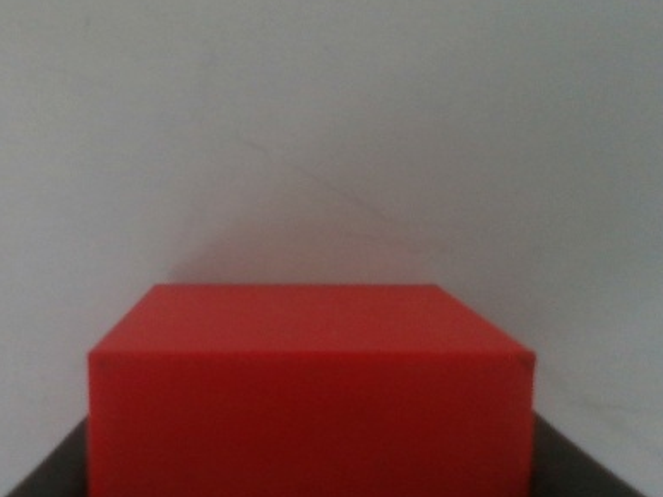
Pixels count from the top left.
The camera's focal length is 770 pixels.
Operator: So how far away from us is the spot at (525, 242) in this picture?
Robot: 14.3 cm from the camera.
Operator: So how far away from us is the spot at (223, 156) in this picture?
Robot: 13.7 cm from the camera.
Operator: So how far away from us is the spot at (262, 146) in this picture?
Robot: 13.8 cm from the camera.
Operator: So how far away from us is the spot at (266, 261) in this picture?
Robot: 14.0 cm from the camera.
